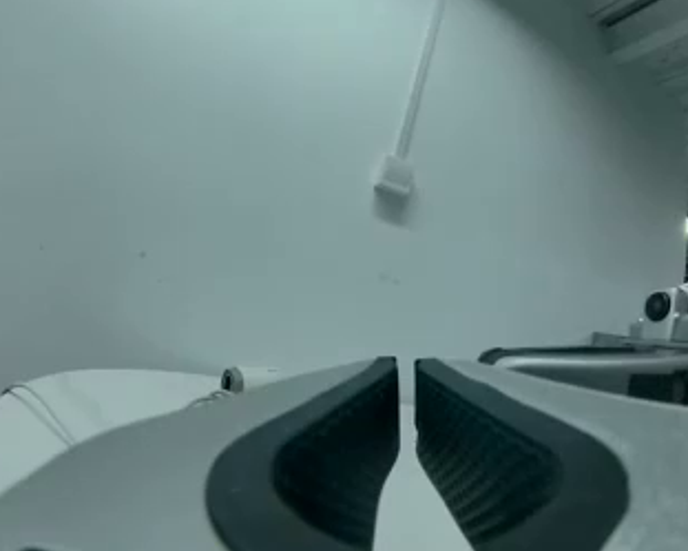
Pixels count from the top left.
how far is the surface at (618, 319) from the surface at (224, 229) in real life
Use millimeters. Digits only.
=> 1571
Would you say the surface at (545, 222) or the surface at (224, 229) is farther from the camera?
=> surface at (545, 222)
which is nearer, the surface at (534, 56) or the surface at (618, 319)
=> surface at (534, 56)
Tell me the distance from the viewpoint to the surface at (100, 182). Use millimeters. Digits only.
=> 667
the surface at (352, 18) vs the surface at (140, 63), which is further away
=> surface at (352, 18)
